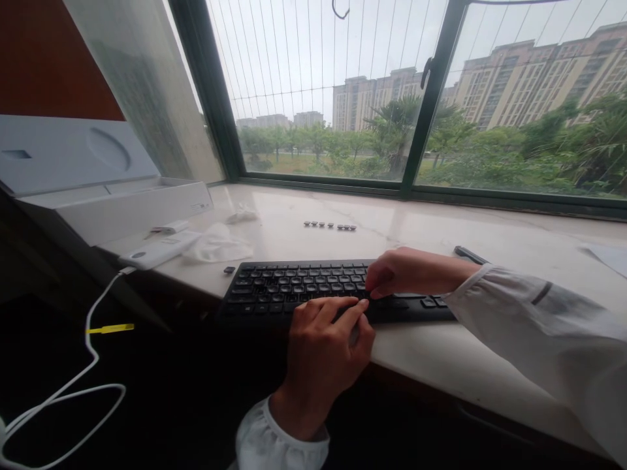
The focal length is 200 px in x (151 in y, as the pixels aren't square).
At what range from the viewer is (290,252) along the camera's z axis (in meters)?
0.437

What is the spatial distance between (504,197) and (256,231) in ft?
2.745

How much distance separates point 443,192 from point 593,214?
434mm

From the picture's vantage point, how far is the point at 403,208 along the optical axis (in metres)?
0.702

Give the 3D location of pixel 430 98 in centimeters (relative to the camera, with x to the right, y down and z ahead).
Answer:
(34.8, -53.5, 57.9)

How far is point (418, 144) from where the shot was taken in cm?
64.9

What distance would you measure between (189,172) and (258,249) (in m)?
1.944

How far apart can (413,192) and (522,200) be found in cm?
34.3

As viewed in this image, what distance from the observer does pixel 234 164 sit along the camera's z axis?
1.116m

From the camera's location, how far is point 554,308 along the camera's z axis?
15.3 cm

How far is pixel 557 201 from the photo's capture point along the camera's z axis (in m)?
0.599

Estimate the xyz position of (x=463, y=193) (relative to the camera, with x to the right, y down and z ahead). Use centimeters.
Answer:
(56.7, -20.7, 73.2)

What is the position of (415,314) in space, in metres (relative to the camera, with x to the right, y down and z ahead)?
(0.137, 0.141, 0.265)

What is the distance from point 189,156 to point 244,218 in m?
1.676

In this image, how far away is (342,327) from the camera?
0.218 meters

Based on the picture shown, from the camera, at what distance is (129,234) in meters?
0.576

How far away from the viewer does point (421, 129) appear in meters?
0.618

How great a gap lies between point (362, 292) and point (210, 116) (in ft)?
3.960
